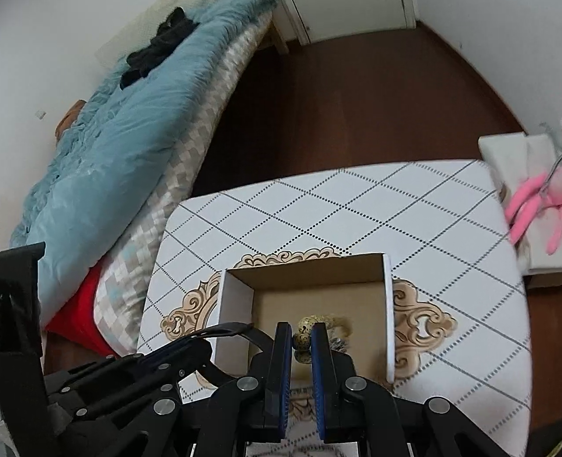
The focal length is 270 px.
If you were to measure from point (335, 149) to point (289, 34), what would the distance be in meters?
1.394

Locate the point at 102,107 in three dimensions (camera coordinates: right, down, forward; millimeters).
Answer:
(-1058, -745, 1229)

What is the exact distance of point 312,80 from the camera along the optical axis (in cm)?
142.3

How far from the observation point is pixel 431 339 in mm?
239

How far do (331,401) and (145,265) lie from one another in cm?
51.4

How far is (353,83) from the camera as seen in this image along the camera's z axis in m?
1.277

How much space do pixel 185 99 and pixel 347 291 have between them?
0.617m

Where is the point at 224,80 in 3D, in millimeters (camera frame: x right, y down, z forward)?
(-206, -532, 850)

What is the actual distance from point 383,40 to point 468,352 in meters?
2.013

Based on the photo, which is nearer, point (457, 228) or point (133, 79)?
point (457, 228)

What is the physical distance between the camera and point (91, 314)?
0.419 metres

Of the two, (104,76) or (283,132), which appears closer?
(283,132)

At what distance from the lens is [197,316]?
37.0cm

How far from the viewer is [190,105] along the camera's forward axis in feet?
2.112

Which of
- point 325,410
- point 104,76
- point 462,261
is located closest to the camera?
point 325,410

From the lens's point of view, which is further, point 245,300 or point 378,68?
point 378,68

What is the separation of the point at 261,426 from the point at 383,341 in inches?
9.26

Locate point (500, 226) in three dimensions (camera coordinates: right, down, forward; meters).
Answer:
(0.277, -0.012, 0.260)

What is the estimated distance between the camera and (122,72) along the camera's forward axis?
1386 millimetres

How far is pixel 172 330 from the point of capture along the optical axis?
375 millimetres

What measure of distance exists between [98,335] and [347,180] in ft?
1.775

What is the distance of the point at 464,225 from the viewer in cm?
28.4

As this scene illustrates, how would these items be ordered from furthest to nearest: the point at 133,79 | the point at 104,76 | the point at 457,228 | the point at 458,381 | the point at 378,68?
the point at 104,76 > the point at 378,68 > the point at 133,79 > the point at 457,228 > the point at 458,381
